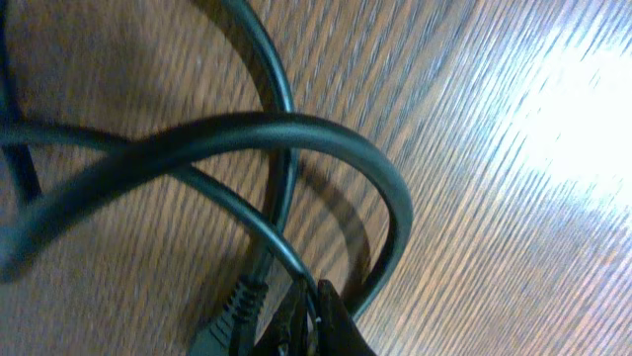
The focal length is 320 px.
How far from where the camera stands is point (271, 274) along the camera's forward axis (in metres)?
0.108

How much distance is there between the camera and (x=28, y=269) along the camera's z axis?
0.109 meters

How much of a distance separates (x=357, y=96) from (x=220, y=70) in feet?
0.134

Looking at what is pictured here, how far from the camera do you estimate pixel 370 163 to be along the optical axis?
0.088 meters

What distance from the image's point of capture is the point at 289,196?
99mm

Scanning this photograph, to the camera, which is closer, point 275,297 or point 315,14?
point 315,14

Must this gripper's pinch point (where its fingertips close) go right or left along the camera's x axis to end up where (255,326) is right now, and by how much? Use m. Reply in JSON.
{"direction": "left", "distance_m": 0.019}

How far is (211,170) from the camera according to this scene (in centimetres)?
10.0

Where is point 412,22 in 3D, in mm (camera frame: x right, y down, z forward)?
(28, -43, 89)

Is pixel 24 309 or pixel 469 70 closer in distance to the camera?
pixel 469 70

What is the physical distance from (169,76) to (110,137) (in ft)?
0.086

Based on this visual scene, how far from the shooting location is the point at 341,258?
105 millimetres

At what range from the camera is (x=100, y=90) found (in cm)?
9.6

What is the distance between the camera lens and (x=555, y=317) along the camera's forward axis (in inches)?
4.25

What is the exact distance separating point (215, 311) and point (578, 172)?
0.411 ft

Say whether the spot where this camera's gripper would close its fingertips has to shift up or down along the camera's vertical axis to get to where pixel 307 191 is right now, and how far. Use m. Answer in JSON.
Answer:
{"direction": "up", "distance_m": 0.030}

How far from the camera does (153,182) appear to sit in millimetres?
102

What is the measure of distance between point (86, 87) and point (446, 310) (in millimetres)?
136

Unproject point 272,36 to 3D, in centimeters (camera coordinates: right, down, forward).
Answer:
(-1.2, -4.0, 9.1)

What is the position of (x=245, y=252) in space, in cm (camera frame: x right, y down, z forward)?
(-2.2, 2.5, 10.6)

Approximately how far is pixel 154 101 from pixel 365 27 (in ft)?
0.216

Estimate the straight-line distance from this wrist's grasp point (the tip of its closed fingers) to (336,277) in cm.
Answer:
1.5

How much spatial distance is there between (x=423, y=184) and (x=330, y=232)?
0.033m

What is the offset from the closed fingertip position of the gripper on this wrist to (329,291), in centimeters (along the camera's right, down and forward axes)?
(0.4, -0.6, -1.3)
